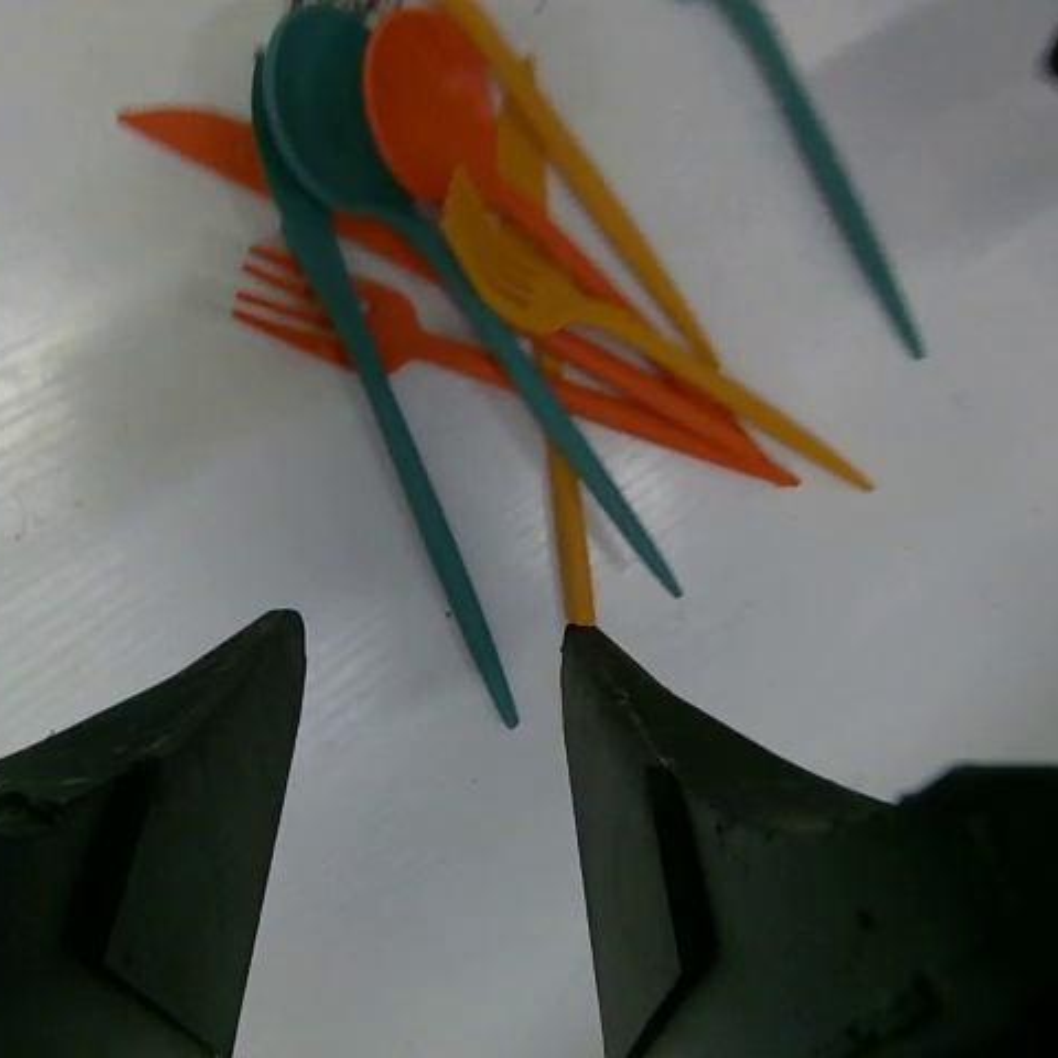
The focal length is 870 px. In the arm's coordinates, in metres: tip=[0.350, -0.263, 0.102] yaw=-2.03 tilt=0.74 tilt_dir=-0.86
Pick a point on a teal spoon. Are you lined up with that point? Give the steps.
Teal spoon: at (314, 67)
Where the gripper would land, going straight down: (330, 534)
Error right in the image ≈ -0.004 m
Error up in the image ≈ 0.108 m
Image right, in the arm's axes = (cos(yaw), sin(yaw)) = (cos(-2.03), sin(-2.03)) = (-0.443, -0.896)
Image up, in the arm's axes = (-sin(yaw), cos(yaw)) = (0.896, -0.443)
Move = error right * image right + error up * image up = -0.004 * (-0.443, -0.896) + 0.108 * (0.896, -0.443) = (0.099, -0.044) m
Target = tip + move = (0.350, -0.263) + (0.099, -0.044) = (0.449, -0.307) m
Length of the move = sqrt(0.099^2 + (-0.044)^2) = 0.108 m
Lined up (within 0.02 m)? 0.108 >= 0.02, so no
